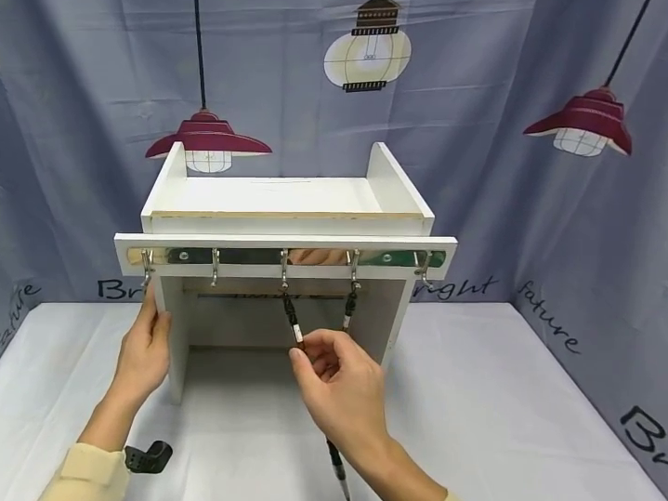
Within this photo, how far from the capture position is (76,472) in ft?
1.329

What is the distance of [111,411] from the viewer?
0.463 meters

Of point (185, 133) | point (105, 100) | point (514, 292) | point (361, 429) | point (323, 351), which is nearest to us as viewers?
point (361, 429)

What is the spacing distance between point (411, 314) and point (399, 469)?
541mm

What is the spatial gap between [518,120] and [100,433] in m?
0.775

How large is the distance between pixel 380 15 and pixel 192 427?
70.8 cm

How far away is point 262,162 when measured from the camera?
2.338ft

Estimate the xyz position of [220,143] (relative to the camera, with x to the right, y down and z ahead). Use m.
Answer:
(-0.179, -0.191, 0.680)

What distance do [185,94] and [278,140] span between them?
16.5 centimetres

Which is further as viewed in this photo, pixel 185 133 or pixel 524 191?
pixel 524 191

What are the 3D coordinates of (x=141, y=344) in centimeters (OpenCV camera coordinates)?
(-23.6, 13.0, 51.5)

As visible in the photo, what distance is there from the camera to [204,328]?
824mm

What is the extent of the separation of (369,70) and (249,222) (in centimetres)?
33.2

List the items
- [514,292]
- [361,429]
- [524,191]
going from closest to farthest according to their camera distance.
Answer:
[361,429], [524,191], [514,292]

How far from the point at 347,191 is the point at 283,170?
0.372ft

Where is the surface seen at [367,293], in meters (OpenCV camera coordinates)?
(0.053, 0.079, 0.764)

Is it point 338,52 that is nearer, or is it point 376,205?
point 338,52

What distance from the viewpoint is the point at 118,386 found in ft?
1.583

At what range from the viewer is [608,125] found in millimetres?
757

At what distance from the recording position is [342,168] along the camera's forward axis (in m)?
0.739

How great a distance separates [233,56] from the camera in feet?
1.940

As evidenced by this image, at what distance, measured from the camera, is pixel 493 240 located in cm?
92.0

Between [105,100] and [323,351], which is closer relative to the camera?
[323,351]
